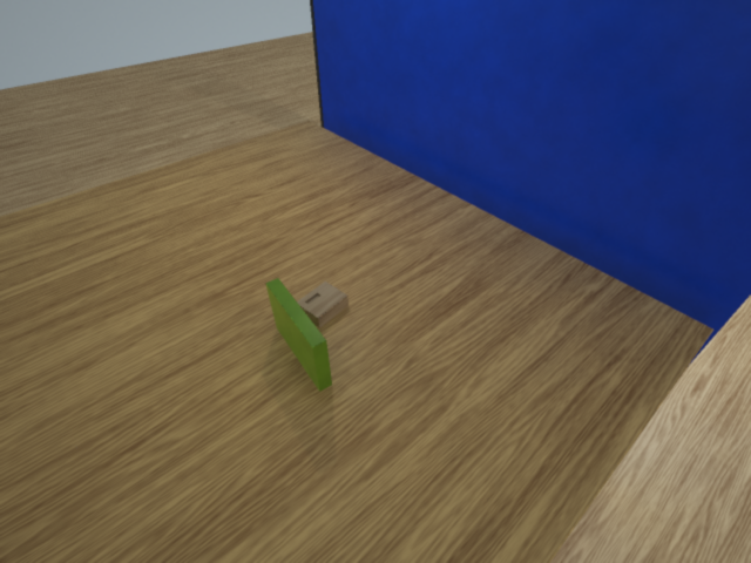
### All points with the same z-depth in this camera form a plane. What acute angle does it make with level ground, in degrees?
47

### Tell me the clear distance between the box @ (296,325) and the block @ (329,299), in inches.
1.0

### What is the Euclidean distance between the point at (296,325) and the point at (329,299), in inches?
5.8

